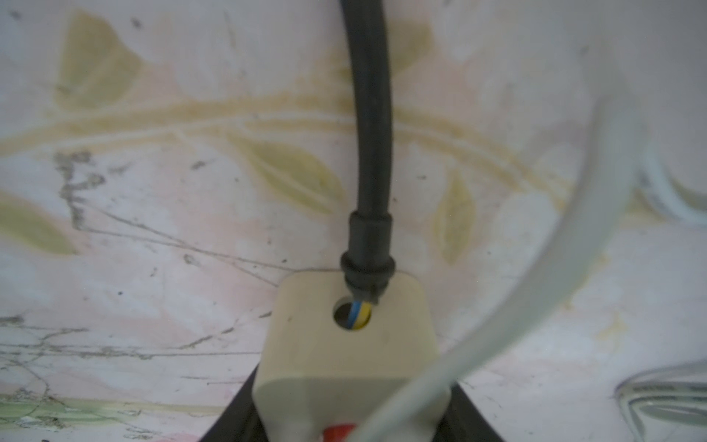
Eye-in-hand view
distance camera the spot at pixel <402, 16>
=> 4.2 centimeters
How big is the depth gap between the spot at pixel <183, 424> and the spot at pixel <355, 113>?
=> 8.8 centimeters
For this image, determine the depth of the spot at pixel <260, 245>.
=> 6.8 centimeters
